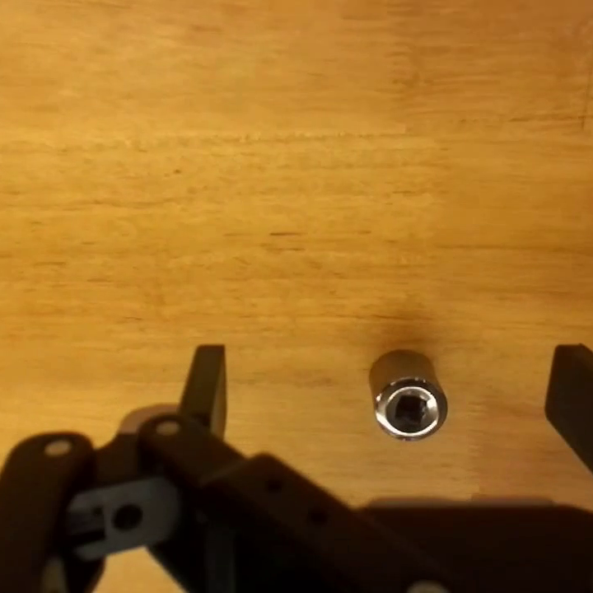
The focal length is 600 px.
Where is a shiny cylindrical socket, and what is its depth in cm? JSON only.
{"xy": [403, 384], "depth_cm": 22.1}
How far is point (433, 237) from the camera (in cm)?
23.1
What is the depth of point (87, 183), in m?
0.234
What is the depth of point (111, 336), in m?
0.252
